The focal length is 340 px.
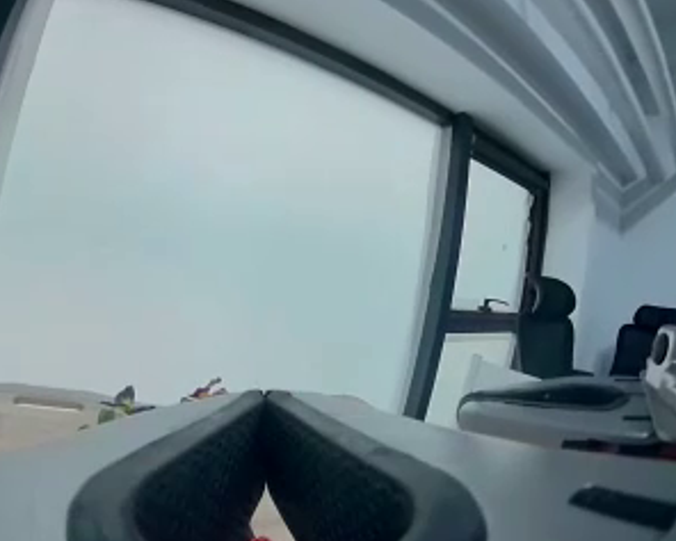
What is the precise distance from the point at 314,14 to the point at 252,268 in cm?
79.2

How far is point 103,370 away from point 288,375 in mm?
584

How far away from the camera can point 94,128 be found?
27.17 inches

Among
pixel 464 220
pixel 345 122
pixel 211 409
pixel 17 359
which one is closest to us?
pixel 211 409

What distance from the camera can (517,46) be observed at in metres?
1.18

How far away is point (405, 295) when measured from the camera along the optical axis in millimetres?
1413

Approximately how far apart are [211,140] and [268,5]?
1.479 ft

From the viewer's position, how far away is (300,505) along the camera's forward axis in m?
0.09

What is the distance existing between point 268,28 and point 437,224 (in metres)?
0.99

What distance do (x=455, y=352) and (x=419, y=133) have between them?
0.99 meters

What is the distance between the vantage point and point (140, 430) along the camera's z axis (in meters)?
0.08

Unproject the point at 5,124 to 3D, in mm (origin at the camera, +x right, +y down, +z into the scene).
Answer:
(-809, -352, 550)

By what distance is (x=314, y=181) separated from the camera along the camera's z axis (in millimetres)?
1097

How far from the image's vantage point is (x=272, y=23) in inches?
34.83

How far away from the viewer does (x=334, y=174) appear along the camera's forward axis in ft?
3.75

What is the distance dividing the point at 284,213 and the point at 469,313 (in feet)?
3.41

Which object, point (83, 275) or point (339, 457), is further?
point (83, 275)

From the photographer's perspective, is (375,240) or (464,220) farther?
(464,220)

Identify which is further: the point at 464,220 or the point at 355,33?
the point at 464,220

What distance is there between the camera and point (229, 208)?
0.94m

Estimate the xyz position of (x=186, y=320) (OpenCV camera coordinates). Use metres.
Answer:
(-0.422, 0.151, 0.910)

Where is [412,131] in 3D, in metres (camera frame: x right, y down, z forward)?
(0.314, -0.552, 1.340)

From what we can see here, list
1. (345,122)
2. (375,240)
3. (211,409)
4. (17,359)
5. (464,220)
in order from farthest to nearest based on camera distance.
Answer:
1. (464,220)
2. (375,240)
3. (345,122)
4. (17,359)
5. (211,409)
